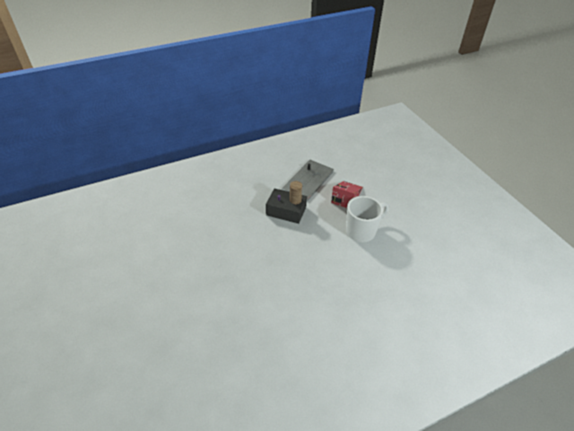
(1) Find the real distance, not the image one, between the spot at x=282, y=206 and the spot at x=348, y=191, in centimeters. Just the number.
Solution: 15.3
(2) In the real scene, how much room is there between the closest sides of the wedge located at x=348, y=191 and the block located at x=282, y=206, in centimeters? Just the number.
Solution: 5.9
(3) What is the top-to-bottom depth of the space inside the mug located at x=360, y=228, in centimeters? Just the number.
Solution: 6.6
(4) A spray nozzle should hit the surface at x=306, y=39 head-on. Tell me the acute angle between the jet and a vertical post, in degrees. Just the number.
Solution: 90
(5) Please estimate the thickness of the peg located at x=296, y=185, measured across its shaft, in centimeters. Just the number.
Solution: 2.7
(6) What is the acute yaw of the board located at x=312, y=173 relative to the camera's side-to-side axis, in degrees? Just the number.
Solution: 57
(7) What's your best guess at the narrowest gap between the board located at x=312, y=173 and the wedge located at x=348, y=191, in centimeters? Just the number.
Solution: 3.7
